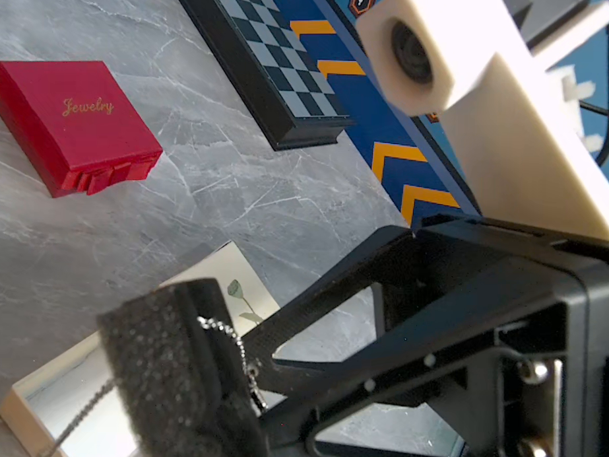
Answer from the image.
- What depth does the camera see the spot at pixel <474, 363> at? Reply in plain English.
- The depth is 121mm.
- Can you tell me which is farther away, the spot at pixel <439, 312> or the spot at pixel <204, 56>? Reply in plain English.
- That's the spot at pixel <204, 56>.
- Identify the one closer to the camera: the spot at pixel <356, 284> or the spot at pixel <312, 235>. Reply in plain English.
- That's the spot at pixel <356, 284>.
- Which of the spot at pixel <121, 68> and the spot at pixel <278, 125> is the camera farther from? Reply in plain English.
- The farther one is the spot at pixel <278, 125>.
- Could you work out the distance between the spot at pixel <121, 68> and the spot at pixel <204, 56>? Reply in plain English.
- Roughly 138mm in a straight line.
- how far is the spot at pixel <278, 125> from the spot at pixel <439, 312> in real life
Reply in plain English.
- My estimate is 431mm.
